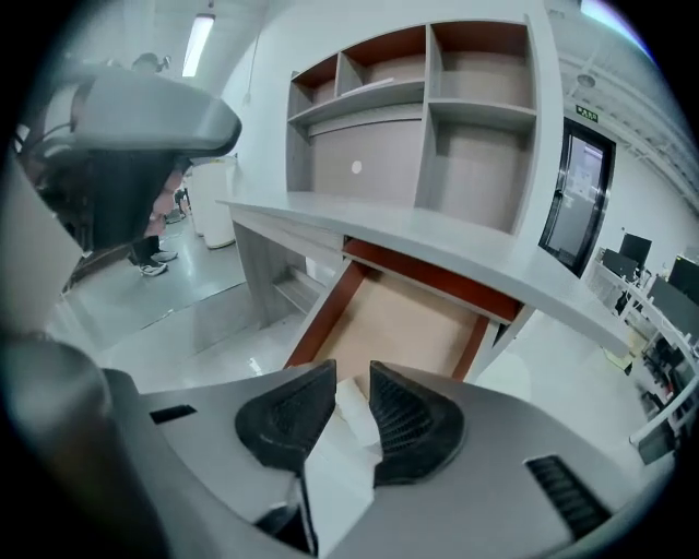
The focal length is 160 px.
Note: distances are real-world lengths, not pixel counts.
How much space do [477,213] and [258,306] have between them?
998 mm

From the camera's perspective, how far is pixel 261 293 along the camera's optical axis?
78.0cm

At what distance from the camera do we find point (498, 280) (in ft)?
0.25

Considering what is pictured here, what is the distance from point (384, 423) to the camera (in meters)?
0.09

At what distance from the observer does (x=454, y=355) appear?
175mm

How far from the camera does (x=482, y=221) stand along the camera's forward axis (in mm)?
388

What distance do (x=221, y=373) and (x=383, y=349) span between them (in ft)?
2.75

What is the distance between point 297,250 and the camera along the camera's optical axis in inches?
11.61

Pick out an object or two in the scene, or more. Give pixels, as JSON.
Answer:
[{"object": "paper", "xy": [340, 474]}]

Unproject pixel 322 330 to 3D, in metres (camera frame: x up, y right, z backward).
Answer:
(-0.071, -0.042, -0.225)

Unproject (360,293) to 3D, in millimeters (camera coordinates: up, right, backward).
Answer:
(-20, 13, -252)

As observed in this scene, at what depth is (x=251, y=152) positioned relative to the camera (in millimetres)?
1056

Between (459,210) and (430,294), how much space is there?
1.228ft

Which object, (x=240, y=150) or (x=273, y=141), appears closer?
(x=273, y=141)

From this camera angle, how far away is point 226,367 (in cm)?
63.0

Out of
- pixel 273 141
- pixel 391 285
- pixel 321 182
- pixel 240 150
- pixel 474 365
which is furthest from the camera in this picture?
pixel 240 150

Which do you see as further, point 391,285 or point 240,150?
point 240,150

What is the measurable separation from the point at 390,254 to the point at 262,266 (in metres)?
0.73
